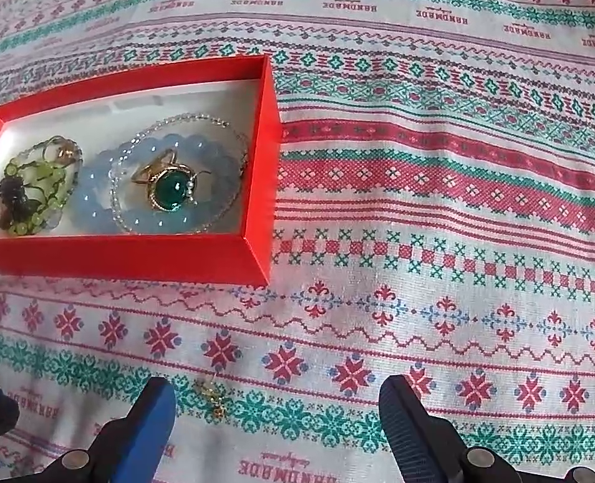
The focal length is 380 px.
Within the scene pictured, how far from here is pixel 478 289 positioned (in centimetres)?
16.4

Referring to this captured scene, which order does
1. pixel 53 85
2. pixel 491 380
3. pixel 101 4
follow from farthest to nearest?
pixel 101 4 > pixel 53 85 > pixel 491 380

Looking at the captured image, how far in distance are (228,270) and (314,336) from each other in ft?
0.15

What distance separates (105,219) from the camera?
151 millimetres

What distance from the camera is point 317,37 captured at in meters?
0.25

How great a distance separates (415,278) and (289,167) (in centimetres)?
8.7

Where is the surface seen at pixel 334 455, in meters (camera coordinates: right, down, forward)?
(0.016, 0.087, 0.140)

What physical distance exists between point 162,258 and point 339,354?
8.3cm

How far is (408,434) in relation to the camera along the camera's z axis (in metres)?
0.09

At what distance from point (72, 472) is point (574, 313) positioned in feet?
0.69

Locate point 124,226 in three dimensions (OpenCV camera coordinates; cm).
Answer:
(-7.0, -0.7, 14.6)

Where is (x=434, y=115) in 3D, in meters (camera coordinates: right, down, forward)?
(0.079, -0.074, 0.204)

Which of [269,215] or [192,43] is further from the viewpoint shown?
[192,43]

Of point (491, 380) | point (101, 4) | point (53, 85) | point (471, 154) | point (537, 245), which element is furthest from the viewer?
point (101, 4)

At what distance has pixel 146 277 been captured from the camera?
17.0cm

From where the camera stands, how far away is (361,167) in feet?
0.63

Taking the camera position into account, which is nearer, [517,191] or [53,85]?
[517,191]

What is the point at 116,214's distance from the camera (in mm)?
149

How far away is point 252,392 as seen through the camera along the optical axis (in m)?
0.15

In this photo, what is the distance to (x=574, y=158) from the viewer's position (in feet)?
0.63

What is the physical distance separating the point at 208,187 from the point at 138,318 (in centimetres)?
7.1

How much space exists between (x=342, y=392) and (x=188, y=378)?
0.222 feet
